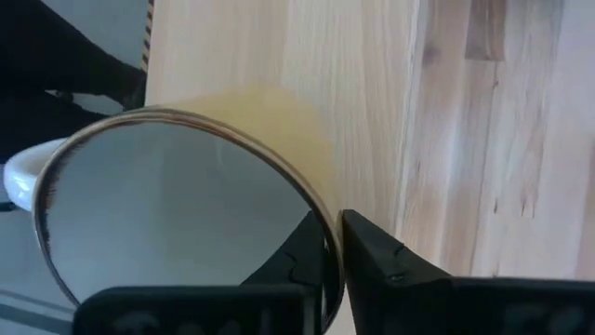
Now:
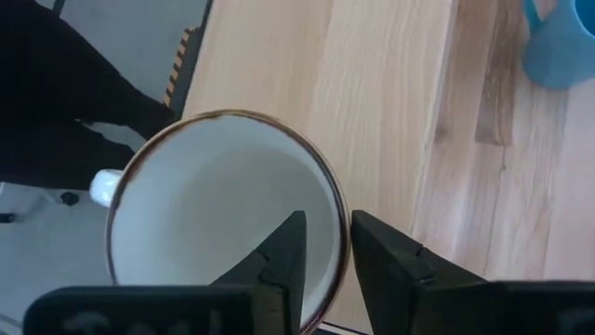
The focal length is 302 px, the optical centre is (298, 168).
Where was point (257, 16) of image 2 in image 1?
out of view
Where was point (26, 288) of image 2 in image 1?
[43, 268]
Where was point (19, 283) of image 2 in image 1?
[35, 265]
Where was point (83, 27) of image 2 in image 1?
out of view
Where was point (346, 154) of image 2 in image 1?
[326, 76]
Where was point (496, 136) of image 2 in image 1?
[487, 50]
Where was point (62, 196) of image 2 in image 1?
hidden
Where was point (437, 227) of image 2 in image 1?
[430, 152]
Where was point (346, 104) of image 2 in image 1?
[321, 21]
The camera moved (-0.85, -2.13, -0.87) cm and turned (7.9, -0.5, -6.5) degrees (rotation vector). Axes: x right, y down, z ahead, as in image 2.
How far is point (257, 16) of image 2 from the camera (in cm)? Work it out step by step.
Match in image 1: out of view, so can't triangulate
Depth by eye ≈ 25.1 cm
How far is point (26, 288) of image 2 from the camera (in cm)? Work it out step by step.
Match in image 1: (43, 268)
Lens distortion: small
With the camera's turn undone = (43, 268) rotated by (-7.9, 0.5, 6.5) degrees = (22, 284)
Parallax in x = 22 - 26 = -4 px, too small to triangulate
Depth by eye ≈ 135.3 cm
